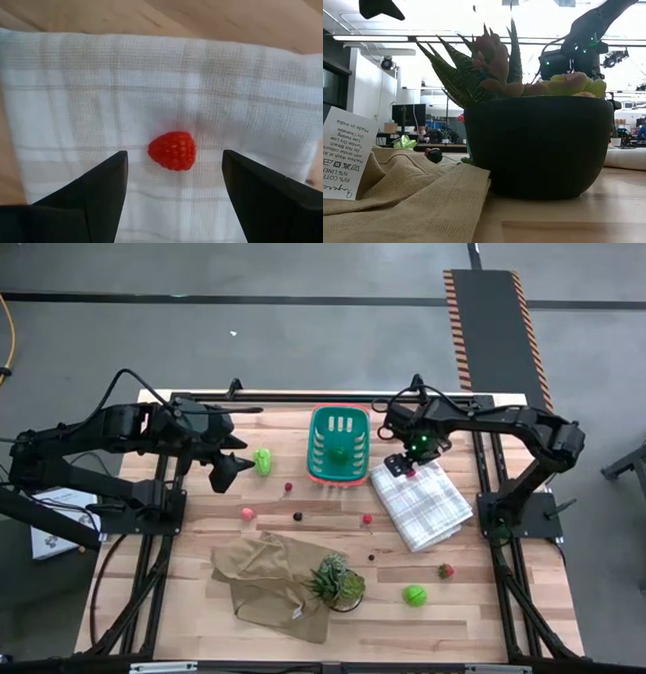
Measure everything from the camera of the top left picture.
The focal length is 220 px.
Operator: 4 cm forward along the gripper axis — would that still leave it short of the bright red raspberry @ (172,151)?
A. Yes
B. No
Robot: B. No
